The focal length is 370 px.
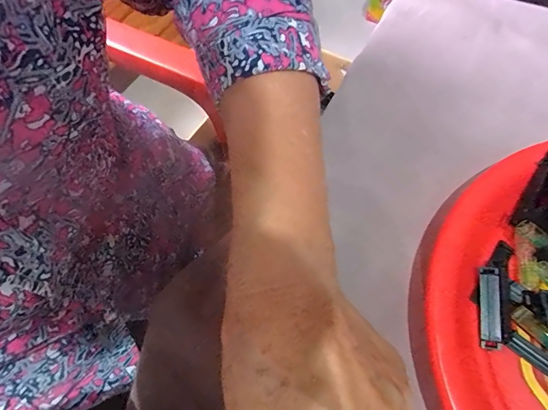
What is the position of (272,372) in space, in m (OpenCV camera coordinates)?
(-0.001, 0.063, 0.137)

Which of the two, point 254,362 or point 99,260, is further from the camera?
point 99,260

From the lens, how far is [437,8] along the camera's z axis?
34.2 cm

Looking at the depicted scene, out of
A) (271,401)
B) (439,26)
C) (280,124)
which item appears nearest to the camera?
(271,401)

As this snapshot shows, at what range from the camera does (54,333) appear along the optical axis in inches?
8.61

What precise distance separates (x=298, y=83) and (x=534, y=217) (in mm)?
162

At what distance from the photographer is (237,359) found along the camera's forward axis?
0.473ft

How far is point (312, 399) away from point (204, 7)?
20.2cm

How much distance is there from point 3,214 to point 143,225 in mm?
114

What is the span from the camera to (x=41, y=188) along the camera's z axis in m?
0.19

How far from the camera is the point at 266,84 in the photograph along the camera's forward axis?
179mm

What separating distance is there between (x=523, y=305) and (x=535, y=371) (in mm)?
35

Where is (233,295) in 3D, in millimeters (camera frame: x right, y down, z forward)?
(-17, 38, 151)

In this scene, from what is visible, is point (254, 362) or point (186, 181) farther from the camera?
point (186, 181)

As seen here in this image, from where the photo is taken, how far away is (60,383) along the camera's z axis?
0.841 ft

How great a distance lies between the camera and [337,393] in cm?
13.7

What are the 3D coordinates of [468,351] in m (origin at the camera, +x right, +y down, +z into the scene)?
(0.107, 0.081, 0.201)

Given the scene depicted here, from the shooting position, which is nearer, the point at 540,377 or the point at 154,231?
the point at 540,377

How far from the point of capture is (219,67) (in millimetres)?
192

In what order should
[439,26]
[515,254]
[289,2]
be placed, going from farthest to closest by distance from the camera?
[439,26], [515,254], [289,2]

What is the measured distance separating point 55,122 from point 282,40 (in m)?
0.12

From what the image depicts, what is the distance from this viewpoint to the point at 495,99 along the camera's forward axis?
31.3cm

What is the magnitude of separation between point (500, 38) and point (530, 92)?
5.6 centimetres
